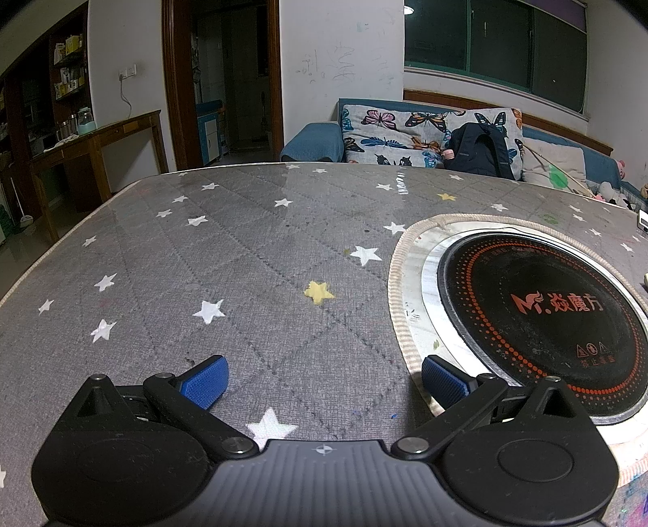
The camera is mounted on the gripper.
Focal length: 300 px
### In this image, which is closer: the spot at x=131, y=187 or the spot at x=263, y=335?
The spot at x=263, y=335.

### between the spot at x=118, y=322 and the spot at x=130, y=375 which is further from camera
The spot at x=118, y=322.

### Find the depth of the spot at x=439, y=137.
Approx. 148.1 cm.

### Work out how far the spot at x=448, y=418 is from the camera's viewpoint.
Approx. 6.9 cm.

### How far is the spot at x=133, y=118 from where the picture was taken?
Approx. 141.9 cm.

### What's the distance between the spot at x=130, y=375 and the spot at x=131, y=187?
Approx. 44.5 cm.

